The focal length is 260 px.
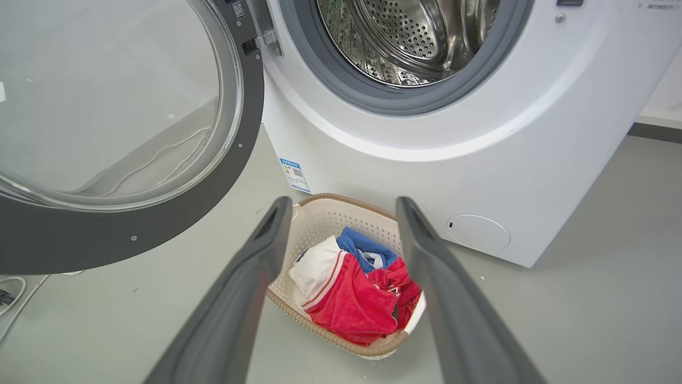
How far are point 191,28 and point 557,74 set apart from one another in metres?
0.472

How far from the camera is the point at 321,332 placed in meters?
0.371

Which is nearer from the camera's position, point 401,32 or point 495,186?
point 495,186

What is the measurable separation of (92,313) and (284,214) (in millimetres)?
860

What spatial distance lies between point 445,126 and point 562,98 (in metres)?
0.149

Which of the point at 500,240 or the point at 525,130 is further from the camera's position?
the point at 500,240

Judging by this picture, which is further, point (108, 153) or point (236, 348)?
point (108, 153)

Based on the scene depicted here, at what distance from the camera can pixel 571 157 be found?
327 mm

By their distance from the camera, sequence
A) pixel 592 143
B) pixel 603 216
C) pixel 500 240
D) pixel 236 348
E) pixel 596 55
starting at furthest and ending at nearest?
1. pixel 603 216
2. pixel 500 240
3. pixel 592 143
4. pixel 596 55
5. pixel 236 348

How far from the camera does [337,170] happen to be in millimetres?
597

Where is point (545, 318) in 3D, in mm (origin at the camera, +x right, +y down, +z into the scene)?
(382, 241, 468)

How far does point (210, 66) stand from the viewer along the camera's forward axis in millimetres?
400

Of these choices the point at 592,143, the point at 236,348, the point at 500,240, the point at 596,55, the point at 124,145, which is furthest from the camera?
the point at 500,240

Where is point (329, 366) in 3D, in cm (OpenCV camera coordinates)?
(-1.9, 33.0, 47.9)

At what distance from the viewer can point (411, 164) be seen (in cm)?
47.1

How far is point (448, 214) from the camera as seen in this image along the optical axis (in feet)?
1.689

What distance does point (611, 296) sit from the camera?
0.472 metres

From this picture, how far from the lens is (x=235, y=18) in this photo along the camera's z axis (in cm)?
39.4

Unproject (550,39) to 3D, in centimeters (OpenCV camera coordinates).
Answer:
(22.8, -16.1, 27.4)

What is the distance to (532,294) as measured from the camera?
502 mm

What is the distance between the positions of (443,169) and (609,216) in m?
0.483

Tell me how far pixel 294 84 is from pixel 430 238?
0.486 meters

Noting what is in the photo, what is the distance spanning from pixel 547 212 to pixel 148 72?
24.18 inches
